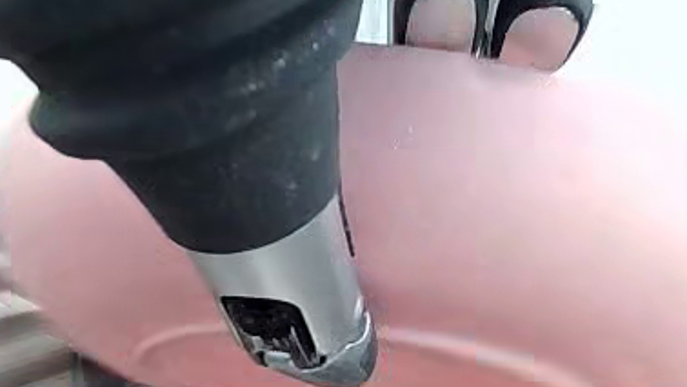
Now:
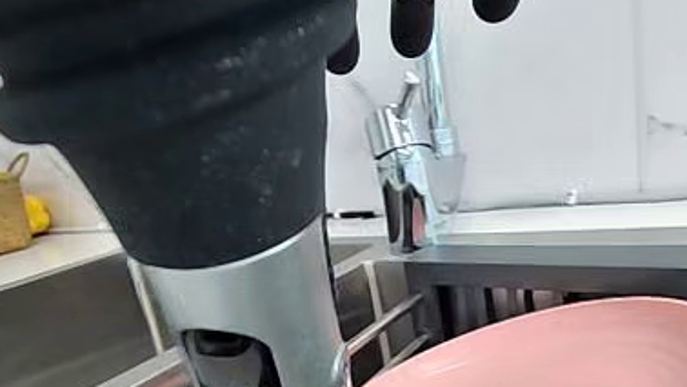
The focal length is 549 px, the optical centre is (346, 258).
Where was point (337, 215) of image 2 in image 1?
hidden
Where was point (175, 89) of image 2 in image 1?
on the gripper
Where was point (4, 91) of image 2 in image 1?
on the gripper
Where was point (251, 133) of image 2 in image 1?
on the gripper
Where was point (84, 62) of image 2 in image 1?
on the gripper
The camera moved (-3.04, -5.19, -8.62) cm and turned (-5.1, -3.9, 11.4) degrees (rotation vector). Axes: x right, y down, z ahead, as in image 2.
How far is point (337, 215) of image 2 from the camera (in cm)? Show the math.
Match in image 1: hidden, so can't triangulate
Depth ≈ 58.9 cm
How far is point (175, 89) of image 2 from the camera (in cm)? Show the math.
Match in image 1: it moves with the camera, so can't triangulate
Depth ≈ 5.2 cm
